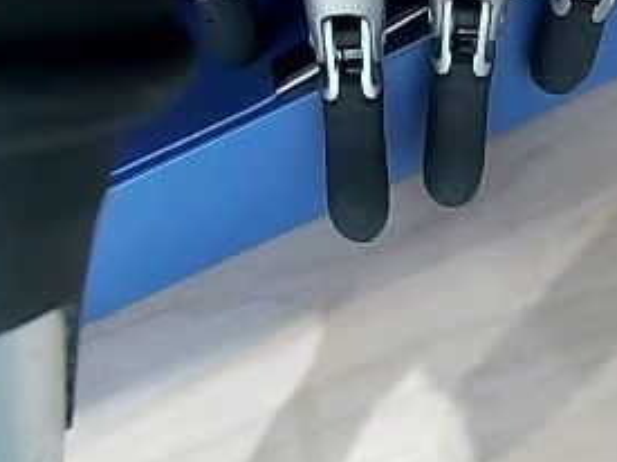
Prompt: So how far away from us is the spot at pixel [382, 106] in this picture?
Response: It's 0.133 metres away.

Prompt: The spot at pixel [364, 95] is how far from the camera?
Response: It's roughly 0.129 metres from the lens.

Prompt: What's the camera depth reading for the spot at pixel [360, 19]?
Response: 0.117 metres, roughly.

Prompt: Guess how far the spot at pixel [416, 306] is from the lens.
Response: 0.167 metres or so.

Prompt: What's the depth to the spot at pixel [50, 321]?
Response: 0.068 metres from the camera.

